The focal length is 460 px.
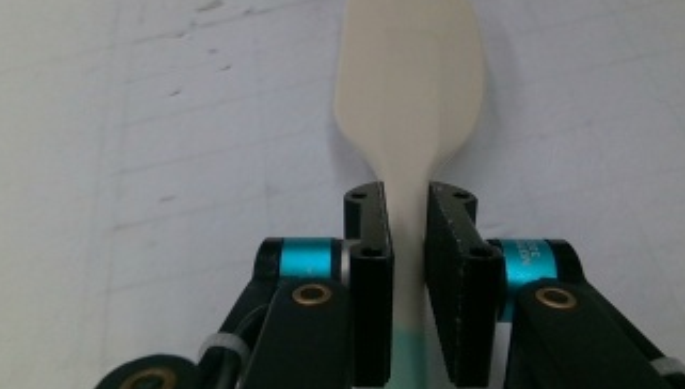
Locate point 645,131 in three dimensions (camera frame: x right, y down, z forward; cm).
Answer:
(8.6, -1.8, 12.8)

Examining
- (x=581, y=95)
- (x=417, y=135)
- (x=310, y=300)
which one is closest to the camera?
(x=310, y=300)

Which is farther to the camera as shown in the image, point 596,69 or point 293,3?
point 293,3

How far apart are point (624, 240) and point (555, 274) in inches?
2.25

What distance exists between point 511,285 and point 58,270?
129 millimetres

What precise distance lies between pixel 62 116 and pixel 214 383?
0.15 meters

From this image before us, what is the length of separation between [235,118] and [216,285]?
0.06 m

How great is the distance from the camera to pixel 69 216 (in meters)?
0.15

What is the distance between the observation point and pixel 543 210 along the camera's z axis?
122mm

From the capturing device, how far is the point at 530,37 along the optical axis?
0.15 m

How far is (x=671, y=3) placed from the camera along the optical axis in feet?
0.48

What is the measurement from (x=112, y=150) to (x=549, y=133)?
0.458 ft

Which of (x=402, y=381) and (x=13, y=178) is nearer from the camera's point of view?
(x=402, y=381)

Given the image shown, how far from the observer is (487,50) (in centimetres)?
15.1

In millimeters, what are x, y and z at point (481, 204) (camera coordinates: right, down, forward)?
(38, 3, 126)

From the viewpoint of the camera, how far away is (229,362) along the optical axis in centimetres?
6.1

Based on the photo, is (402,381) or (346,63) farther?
(346,63)

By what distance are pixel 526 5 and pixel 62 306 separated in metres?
0.17

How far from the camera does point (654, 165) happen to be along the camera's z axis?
0.12 meters

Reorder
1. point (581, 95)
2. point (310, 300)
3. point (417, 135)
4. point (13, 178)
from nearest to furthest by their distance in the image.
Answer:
point (310, 300) < point (417, 135) < point (581, 95) < point (13, 178)

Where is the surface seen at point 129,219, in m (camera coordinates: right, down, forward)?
(-0.065, 0.008, 0.143)

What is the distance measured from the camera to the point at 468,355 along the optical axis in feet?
0.24

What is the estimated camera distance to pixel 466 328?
73 mm
